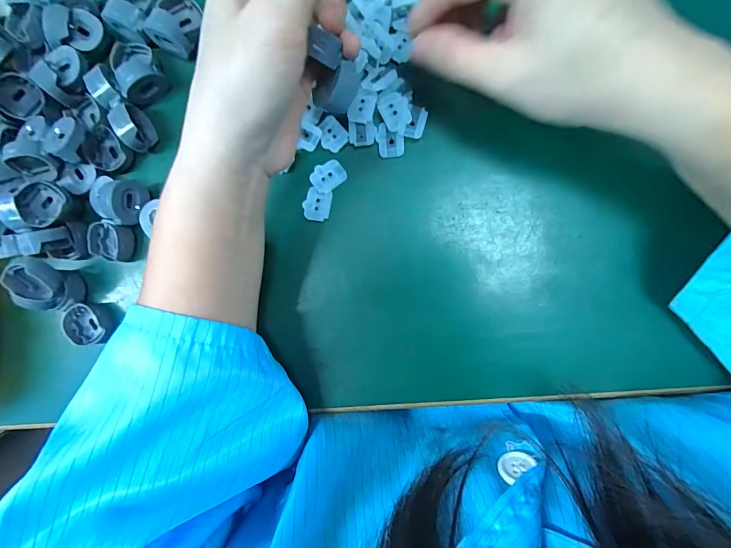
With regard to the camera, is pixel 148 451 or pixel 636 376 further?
pixel 636 376

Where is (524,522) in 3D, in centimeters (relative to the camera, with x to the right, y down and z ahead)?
(6.9, 10.9, 16.8)

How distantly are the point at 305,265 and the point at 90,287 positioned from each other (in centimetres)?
15.7

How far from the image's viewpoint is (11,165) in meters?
0.25

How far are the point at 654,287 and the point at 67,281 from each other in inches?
14.63

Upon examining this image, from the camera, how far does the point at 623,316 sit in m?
0.24

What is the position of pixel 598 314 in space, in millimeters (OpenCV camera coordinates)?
(150, 26, 249)

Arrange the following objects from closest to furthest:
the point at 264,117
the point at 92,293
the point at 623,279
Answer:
the point at 264,117, the point at 623,279, the point at 92,293

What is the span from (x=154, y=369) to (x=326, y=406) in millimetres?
112

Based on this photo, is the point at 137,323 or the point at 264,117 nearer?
the point at 264,117

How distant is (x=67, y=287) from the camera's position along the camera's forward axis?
25.9 centimetres

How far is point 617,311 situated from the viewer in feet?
0.80

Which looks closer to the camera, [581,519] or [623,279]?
[581,519]

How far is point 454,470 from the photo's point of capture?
0.19 m

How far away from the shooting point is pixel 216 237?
182 mm

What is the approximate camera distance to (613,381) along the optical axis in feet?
0.83

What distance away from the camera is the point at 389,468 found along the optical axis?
0.23 meters

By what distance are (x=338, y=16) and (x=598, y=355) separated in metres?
0.26

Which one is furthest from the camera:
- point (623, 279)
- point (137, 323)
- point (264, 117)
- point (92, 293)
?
point (92, 293)

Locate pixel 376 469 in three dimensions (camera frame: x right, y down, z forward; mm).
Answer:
(6, 114, 226)

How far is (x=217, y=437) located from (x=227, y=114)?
0.16 m

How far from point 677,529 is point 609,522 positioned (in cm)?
2.4

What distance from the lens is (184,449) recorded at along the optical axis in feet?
0.65
